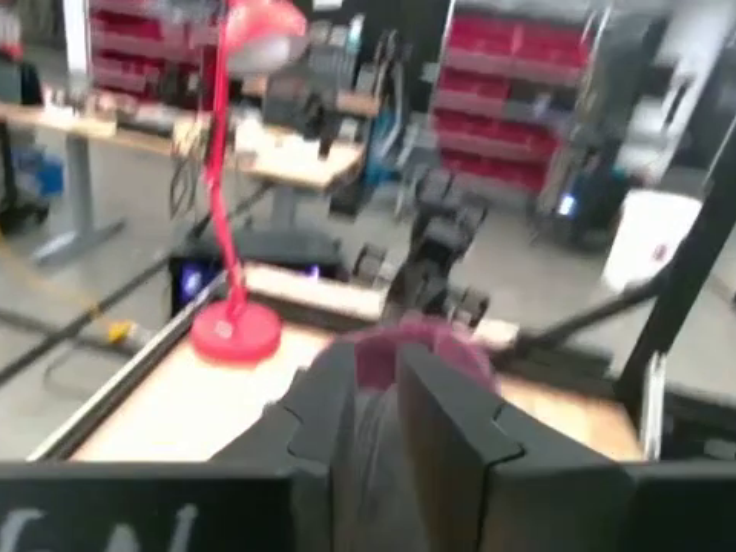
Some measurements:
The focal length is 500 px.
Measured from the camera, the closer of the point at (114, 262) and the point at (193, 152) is the point at (193, 152).
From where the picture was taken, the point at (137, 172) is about 13ft away.
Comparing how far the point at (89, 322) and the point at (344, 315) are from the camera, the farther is the point at (89, 322).
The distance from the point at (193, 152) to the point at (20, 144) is 5ft.
